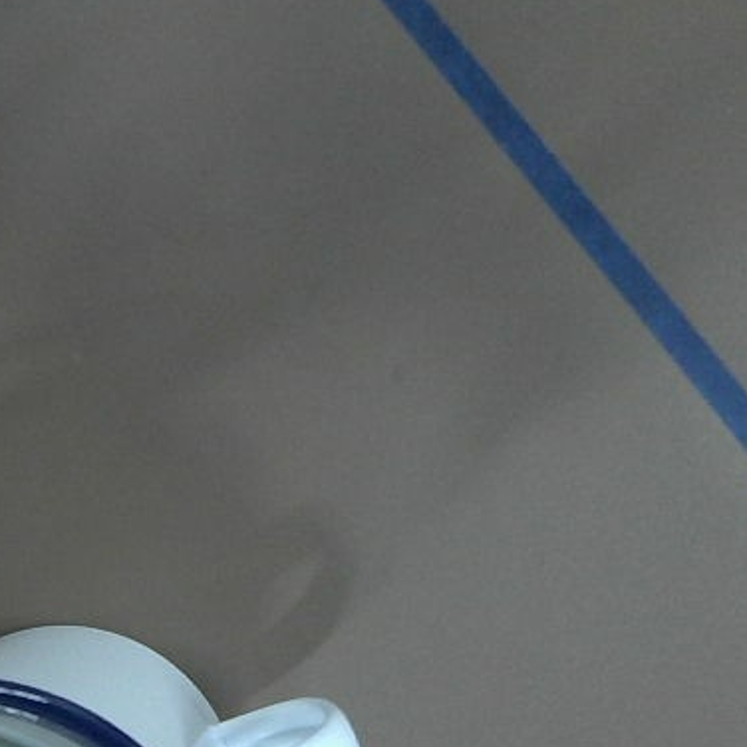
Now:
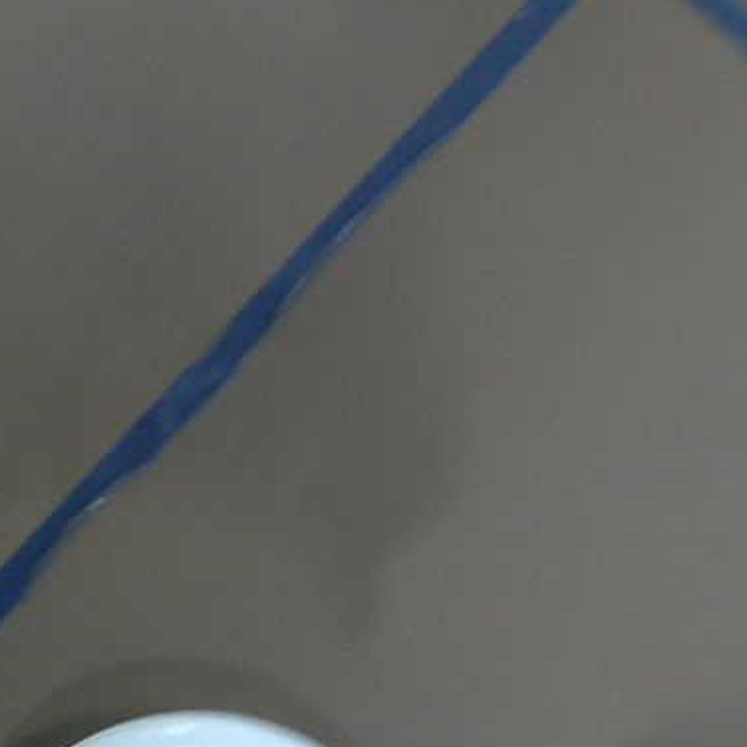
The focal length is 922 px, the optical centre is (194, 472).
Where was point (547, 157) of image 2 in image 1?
out of view
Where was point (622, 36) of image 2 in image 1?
out of view
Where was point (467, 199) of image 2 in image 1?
out of view
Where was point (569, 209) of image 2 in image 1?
out of view
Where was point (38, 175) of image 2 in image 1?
out of view
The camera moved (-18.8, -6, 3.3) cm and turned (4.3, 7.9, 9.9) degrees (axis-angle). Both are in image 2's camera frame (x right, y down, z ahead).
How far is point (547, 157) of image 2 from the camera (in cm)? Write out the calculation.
Same point in image 1: out of view, so can't triangulate
Estimated depth ≈ 23.8 cm
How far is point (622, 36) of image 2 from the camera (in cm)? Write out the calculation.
Same point in image 1: out of view, so can't triangulate
Estimated depth ≈ 24.2 cm
